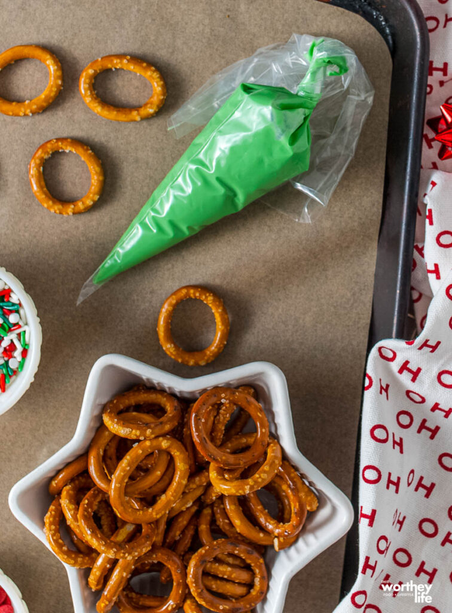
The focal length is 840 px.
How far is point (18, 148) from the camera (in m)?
0.392
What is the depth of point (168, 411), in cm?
36.9
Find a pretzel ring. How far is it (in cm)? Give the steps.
Location: (125, 66)
Edge pixels: (79, 80), (166, 96)
Span in pixels = √((166 - 79)² + (96 - 80)²) = 88 px
Real span ≈ 4.1 cm
Depth = focal length · real span / span in pixels = 840 · 4.1 / 88 = 39.1 cm
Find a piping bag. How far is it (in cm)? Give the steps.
Location: (226, 164)
Edge pixels: (77, 302), (344, 57)
Span in pixels = √((344 - 77)² + (302 - 57)²) = 362 px
Real span ≈ 15.9 cm
Depth = focal length · real span / span in pixels = 840 · 15.9 / 362 = 36.9 cm
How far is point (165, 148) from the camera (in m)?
0.392
